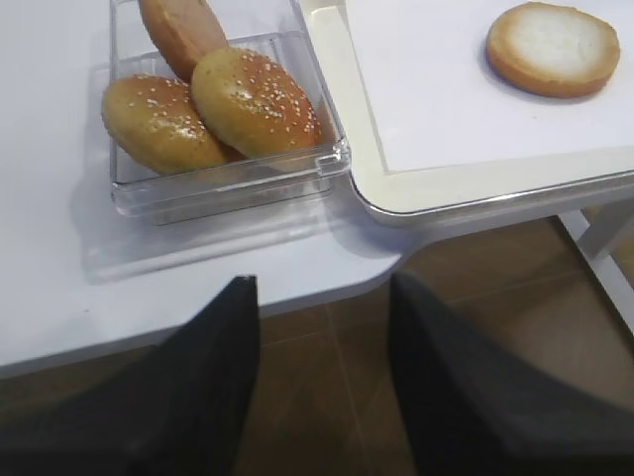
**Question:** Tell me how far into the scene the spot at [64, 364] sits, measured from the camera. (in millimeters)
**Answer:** In this image, the depth of the spot at [64, 364] is roughly 282 mm.

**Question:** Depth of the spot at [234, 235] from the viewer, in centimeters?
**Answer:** In this image, the depth of the spot at [234, 235] is roughly 30.6 cm.

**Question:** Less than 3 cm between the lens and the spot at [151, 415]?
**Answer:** No.

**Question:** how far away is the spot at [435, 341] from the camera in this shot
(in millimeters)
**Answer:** Relative to the camera, the spot at [435, 341] sits at a depth of 84 mm.

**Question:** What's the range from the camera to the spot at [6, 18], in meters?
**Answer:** Along the camera's viewing axis, the spot at [6, 18] is 0.437 m out.

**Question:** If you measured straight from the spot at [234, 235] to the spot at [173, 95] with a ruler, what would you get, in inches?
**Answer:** The vector from the spot at [234, 235] to the spot at [173, 95] has a length of 3.6 in.

